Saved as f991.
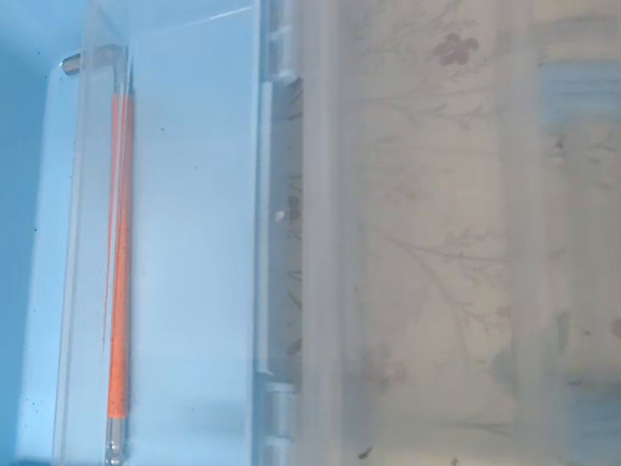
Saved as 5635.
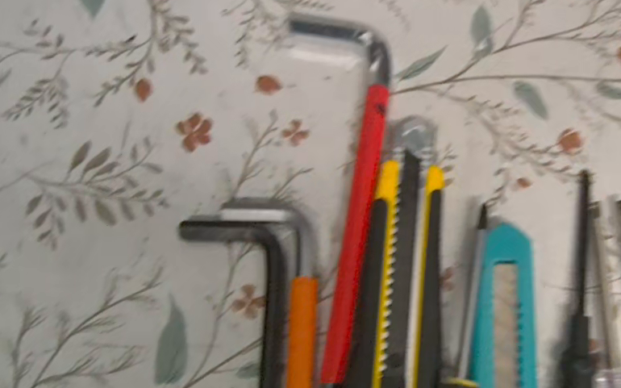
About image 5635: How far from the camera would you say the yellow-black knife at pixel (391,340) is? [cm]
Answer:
21.4 centimeters
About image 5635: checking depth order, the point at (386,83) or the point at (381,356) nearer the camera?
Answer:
the point at (381,356)
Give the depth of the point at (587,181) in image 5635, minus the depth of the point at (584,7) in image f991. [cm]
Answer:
-4.3 centimeters
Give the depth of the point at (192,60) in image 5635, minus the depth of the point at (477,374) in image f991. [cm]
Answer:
4.0 centimeters
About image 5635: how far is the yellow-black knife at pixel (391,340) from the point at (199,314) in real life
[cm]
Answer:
8.5 centimeters
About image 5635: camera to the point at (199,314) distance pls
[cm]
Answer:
24.6 centimeters
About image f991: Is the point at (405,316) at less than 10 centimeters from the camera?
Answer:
nope
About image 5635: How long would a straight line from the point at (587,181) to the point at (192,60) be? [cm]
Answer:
19.3 centimeters
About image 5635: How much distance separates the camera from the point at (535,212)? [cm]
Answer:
23.5 centimeters
